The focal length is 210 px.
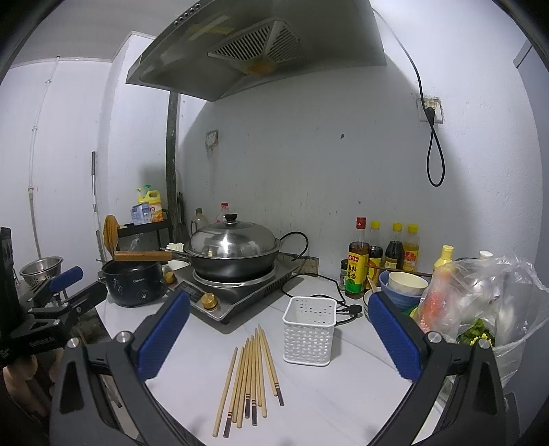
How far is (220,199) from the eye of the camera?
3.475 feet

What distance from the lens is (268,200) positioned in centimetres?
90.0

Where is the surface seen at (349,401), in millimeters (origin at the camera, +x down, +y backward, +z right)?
(306, -264, 127)

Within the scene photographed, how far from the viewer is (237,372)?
0.348 metres

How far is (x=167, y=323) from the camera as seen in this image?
3.36 inches

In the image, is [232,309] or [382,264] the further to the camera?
[382,264]

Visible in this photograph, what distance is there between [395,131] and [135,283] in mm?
986

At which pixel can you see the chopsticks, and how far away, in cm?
(250, 374), 34.4 cm

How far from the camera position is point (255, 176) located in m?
0.916

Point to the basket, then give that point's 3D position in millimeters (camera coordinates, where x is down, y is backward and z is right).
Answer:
[308, 331], at (188, -353, 57)

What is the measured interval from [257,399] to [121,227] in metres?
1.017

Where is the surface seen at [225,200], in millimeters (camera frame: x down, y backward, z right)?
(-146, -1038, -263)

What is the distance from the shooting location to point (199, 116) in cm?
105.6

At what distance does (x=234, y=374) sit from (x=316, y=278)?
0.534 m

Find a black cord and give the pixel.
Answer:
(355, 310)

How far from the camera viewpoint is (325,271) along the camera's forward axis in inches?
32.05

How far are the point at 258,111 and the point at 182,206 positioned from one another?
74.7 cm

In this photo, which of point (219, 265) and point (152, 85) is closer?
point (219, 265)

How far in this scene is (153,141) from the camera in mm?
1130

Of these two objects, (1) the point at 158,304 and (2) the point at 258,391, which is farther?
(1) the point at 158,304
